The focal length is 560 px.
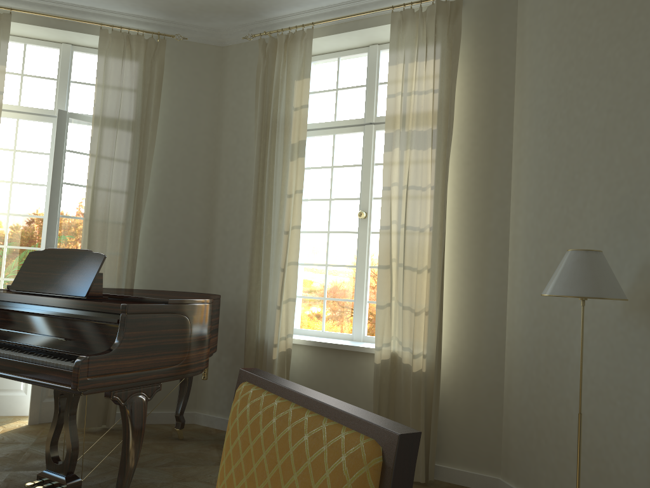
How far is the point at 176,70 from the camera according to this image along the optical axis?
5.19 meters

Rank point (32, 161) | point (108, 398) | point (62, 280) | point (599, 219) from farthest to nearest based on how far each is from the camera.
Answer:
point (32, 161) > point (62, 280) > point (599, 219) > point (108, 398)

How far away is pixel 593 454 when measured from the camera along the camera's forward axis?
9.75 ft

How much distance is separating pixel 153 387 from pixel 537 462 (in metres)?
2.31

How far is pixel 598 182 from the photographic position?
309cm

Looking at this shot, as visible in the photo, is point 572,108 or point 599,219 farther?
point 572,108

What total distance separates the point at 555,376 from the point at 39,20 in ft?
16.3

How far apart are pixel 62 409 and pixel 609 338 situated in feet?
10.4

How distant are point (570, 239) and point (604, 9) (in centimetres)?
130

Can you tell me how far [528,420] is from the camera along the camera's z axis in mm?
3518

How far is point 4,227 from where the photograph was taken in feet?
16.5

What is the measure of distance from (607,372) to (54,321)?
2999 millimetres

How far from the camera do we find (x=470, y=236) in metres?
4.00

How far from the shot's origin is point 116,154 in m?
4.85

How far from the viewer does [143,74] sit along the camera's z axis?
4975mm

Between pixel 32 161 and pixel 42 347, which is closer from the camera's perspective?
pixel 42 347

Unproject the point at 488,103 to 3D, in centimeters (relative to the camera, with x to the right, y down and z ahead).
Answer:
(117, -100, 402)

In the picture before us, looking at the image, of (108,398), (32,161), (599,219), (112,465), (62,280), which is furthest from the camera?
(32,161)

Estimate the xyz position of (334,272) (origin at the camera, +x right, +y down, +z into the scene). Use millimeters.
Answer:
(85, 250, 4868)

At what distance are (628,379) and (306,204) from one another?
3.01 meters

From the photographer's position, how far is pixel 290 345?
447cm

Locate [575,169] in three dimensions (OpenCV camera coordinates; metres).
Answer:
(1.46, -0.43, 3.28)

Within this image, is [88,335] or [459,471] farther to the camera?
[459,471]
